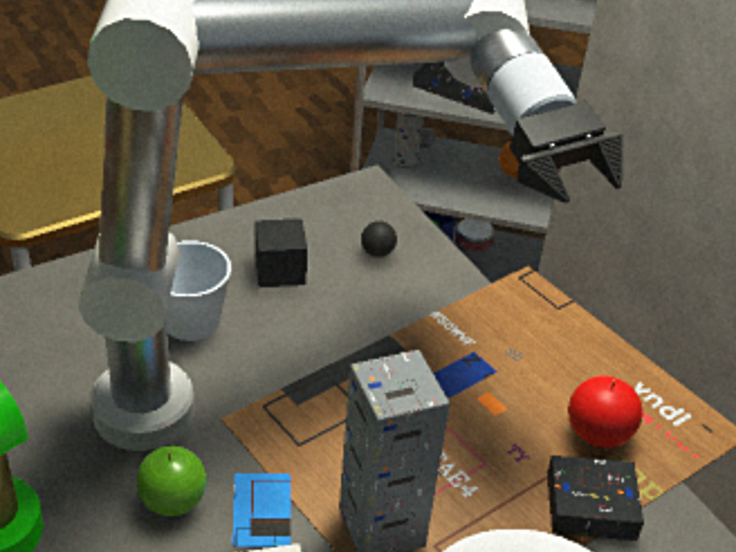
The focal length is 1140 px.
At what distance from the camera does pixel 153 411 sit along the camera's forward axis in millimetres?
1113

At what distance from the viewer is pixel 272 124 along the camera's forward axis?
9.629ft

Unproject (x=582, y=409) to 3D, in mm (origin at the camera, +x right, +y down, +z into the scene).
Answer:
(208, 130, 1132)

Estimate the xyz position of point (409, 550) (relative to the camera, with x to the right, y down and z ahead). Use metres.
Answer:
(0.038, 0.252, 1.049)

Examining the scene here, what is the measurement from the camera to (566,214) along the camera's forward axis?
68.99 inches

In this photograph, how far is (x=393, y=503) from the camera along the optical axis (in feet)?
3.25

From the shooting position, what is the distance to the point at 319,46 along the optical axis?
936 mm

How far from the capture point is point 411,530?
40.49 inches

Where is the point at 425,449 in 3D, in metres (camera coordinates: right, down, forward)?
(0.047, 0.145, 0.956)

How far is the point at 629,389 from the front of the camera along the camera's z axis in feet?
3.74

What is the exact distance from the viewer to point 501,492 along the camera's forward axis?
1.11 m

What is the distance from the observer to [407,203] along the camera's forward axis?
1453 mm

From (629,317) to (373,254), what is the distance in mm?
510
